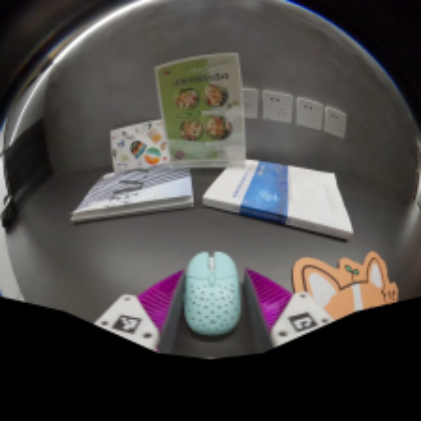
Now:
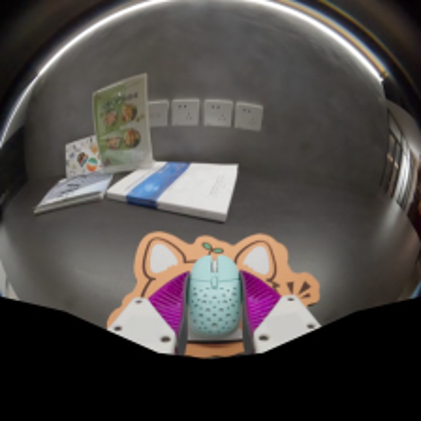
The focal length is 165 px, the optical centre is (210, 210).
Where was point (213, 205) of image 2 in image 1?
[340, 223]
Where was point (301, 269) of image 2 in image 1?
[392, 279]
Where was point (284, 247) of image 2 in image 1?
[384, 262]
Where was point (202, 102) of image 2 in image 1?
[294, 99]
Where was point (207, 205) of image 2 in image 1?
[337, 223]
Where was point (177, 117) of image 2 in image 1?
[269, 111]
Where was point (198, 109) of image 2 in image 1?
[291, 106]
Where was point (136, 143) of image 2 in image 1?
[225, 135]
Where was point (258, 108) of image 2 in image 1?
[342, 115]
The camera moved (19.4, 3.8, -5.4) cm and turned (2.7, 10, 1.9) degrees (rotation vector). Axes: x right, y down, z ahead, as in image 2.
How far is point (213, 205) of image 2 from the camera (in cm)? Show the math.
Same point in image 1: (340, 223)
Lens distortion: too large to triangulate
Estimated depth ≈ 32.2 cm
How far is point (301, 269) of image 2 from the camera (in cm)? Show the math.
Same point in image 1: (392, 279)
Lens distortion: too large to triangulate
Estimated depth ≈ 22.0 cm
